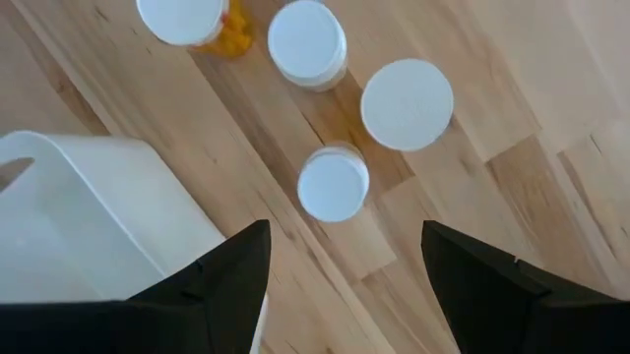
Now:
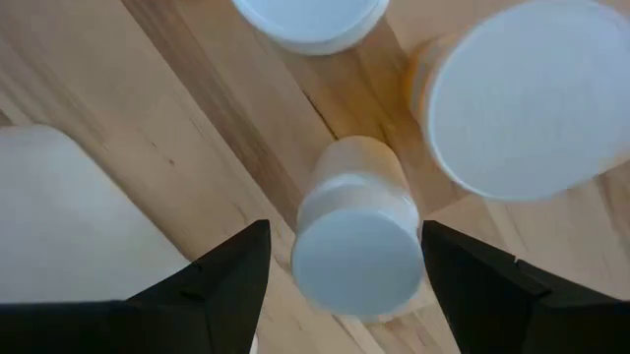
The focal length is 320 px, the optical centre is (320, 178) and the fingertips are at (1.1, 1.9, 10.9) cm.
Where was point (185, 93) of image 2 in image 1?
[228, 115]
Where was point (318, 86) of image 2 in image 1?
[312, 110]
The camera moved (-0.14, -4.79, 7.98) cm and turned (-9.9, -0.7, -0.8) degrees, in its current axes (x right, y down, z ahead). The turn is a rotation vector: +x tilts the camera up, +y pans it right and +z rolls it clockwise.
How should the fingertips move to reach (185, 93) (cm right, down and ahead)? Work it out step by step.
In image 1: (228, 115)
Lens distortion: small
Without the rotation = (228, 115) rotated by (9.9, 0.7, 0.8) degrees = (229, 54)
Disparity in x = 229 − 185 = 44 px
Pixels from centre = 229 − 320 = -91 px
Depth = (focal length × move right − pixels from centre × move ahead) ÷ disparity = (320 × (-0.14) − (-91) × 7.98) ÷ 44 = (-44.8 − (-726.18)) ÷ 44 = 681.38 ÷ 44 = 15.5 cm
Right of the camera = (x − centre x) × depth ÷ focal length = (185 − 320) × 15.5 ÷ 320 = -6.5 cm
Down from the camera = (y − centre y) × depth ÷ focal length = (93 − 178) × 15.5 ÷ 320 = -4.1 cm
Offset = (right, down, depth) − fingertips = (-6.5, -4.1, 15.5) − (1.1, 1.9, 10.9) = (-7.6, -6.0, 4.6) cm
Is that point where the fingertips would close? no
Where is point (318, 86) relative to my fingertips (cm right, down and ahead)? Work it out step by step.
In image 1: (312, 110)
Lens distortion: small
Without the rotation = (312, 110) rotated by (9.9, 0.7, 0.8) degrees = (317, 49)
Disparity in y = 49 − 86 = -37 px
Pixels from centre = 49 − 178 = -129 px
Depth = (focal length × move down − pixels from centre × move ahead) ÷ disparity = (320 × (-4.79) − (-129) × 7.98) ÷ (-37) = (-1532.8 − (-1029.42)) ÷ (-37) = -503.38 ÷ (-37) = 13.6 cm
Right of the camera = (x − centre x) × depth ÷ focal length = (318 − 320) × 13.6 ÷ 320 = -0.1 cm
Down from the camera = (y − centre y) × depth ÷ focal length = (86 − 178) × 13.6 ÷ 320 = -3.9 cm
Offset = (right, down, depth) − fingertips = (-0.1, -3.9, 13.6) − (1.1, 1.9, 10.9) = (-1.2, -5.8, 2.7) cm
Is that point where the fingertips would close? no
